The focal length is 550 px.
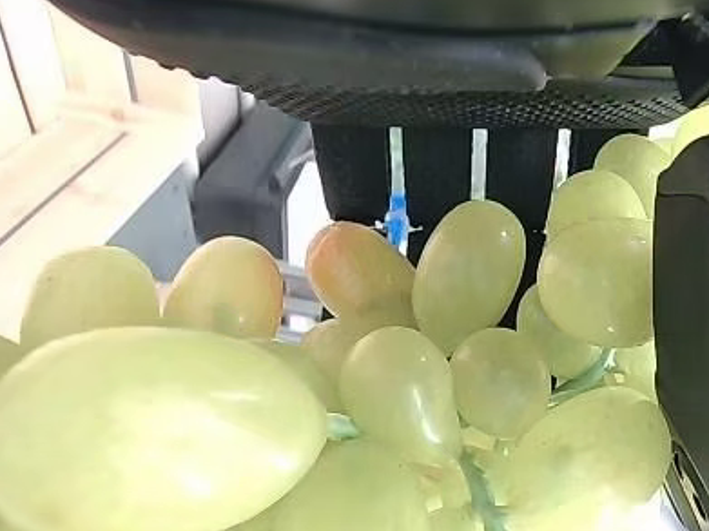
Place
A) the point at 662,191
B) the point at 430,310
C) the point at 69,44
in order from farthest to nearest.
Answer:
the point at 69,44 → the point at 430,310 → the point at 662,191

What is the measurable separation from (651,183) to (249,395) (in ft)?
0.256

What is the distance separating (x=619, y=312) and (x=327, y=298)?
2.30 inches

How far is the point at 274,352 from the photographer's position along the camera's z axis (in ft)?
0.296

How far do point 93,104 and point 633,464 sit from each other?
0.643 meters

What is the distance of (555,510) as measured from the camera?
8.2cm

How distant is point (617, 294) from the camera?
82 millimetres

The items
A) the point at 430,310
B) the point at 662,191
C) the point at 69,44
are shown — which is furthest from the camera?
the point at 69,44

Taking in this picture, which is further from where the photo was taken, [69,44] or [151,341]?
[69,44]

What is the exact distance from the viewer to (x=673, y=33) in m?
0.062

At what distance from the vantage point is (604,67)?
6.0cm

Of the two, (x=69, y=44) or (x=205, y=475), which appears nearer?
(x=205, y=475)

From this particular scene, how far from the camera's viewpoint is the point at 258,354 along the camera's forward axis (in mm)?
86

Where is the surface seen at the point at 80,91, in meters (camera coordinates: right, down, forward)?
(-0.255, -0.166, 0.613)

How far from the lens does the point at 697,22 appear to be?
0.058 m

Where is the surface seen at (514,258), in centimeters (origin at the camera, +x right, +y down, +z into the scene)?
(3.0, -0.2, 10.2)

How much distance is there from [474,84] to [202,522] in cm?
6.7

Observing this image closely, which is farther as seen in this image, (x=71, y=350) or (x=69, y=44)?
(x=69, y=44)

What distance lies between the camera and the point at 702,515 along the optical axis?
7.5cm

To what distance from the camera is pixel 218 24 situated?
0.208 feet

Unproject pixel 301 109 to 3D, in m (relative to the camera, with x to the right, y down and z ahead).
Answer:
(-0.008, -0.025, 0.093)

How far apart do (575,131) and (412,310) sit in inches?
1.89

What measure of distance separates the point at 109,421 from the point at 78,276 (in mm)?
35
